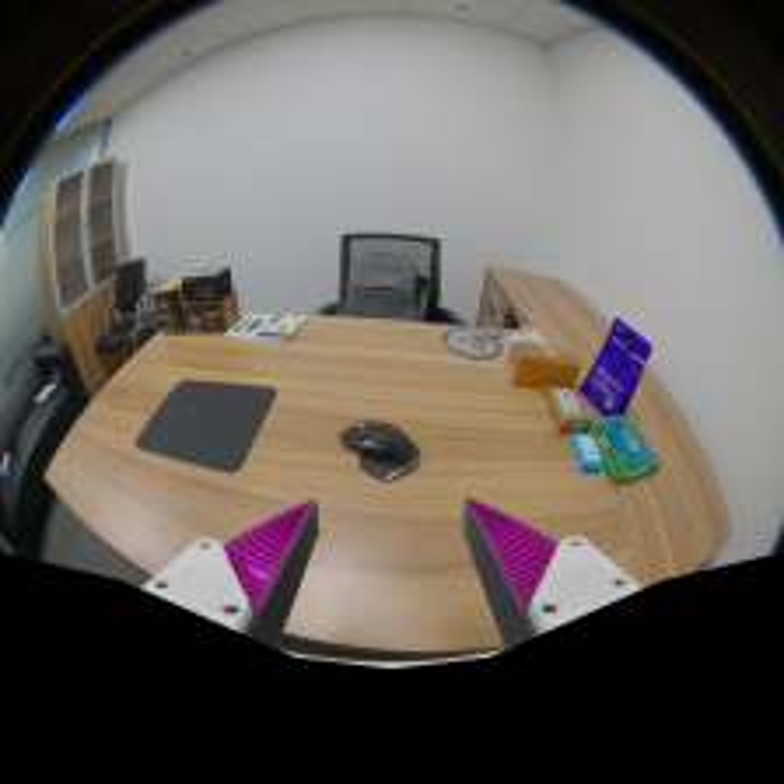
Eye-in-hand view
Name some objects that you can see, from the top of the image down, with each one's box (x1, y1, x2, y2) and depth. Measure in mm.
1. black office chair: [315, 234, 466, 326]; 1139 mm
2. cardboard box: [182, 266, 231, 301]; 656 mm
3. cardboard box: [154, 280, 182, 326]; 654 mm
4. cardboard box: [182, 290, 238, 332]; 702 mm
5. purple package: [581, 318, 651, 416]; 536 mm
6. cardboard box: [508, 343, 581, 388]; 583 mm
7. black mouse pad: [136, 382, 276, 472]; 475 mm
8. green packet: [588, 416, 662, 483]; 428 mm
9. small blue packet: [602, 420, 654, 469]; 449 mm
10. black computer mouse: [340, 420, 420, 480]; 442 mm
11. small blue packet: [574, 434, 602, 472]; 437 mm

